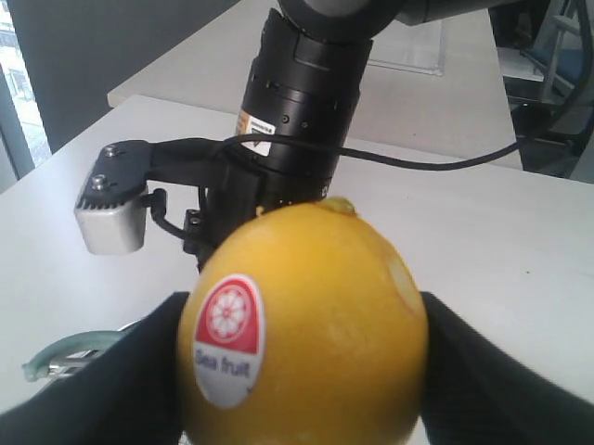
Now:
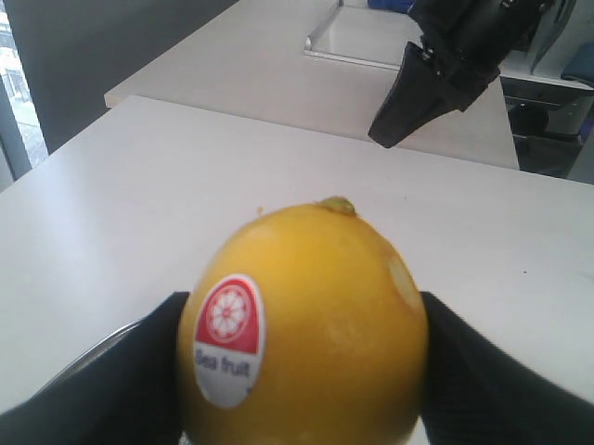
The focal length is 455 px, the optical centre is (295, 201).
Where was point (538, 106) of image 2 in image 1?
[539, 105]
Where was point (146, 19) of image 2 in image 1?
[148, 18]
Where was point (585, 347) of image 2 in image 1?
[587, 348]
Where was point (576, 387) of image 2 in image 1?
[578, 388]
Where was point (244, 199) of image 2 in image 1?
hidden
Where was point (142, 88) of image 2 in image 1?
[144, 88]
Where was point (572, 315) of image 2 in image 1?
[574, 316]
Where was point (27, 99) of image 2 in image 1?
[30, 99]
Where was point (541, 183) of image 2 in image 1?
[544, 183]
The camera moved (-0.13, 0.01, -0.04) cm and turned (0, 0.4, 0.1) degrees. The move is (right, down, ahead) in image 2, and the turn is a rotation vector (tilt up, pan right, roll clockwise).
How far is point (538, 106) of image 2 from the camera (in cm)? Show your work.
In image 1: (539, 105)
Lens distortion: small
Without the rotation = (539, 105) rotated by (0, -0.4, -0.1) degrees = (535, 105)
Shift in x = 535 − 538 = -3 px, too small to triangulate
Depth by eye ≈ 137.8 cm
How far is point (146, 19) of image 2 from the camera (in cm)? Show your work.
In image 1: (148, 18)
Lens distortion: small
Without the rotation = (148, 18) rotated by (0, -0.4, -0.1) degrees = (144, 18)
Shift in x = 144 − 146 = -2 px, too small to triangulate
Depth by eye ≈ 83.0 cm
